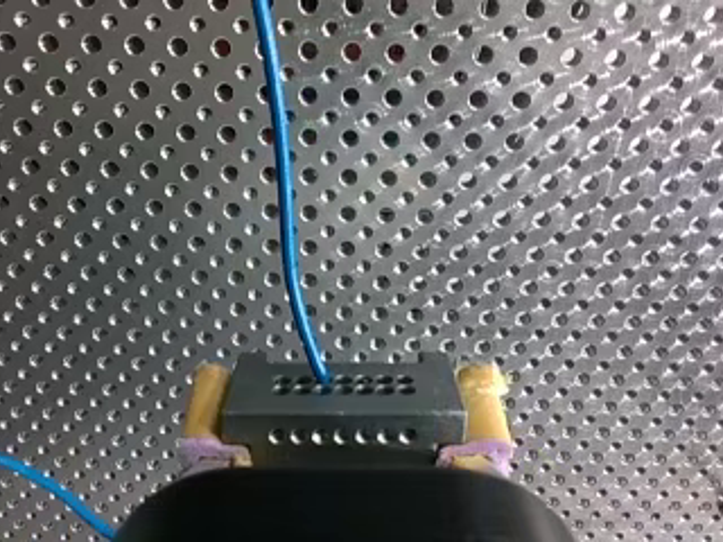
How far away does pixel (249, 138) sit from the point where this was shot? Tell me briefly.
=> 33.4 centimetres from the camera.
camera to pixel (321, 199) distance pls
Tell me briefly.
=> 34.9 centimetres from the camera.
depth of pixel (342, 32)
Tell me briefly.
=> Somewhere near 31.2 centimetres.
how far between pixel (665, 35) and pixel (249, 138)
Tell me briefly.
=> Roughly 19.6 centimetres in a straight line.
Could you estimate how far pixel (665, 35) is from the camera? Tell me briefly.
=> It's 31.3 centimetres away.
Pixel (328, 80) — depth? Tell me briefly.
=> Approximately 32.3 centimetres.
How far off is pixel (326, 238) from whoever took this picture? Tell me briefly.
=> I'd estimate 35.8 centimetres.
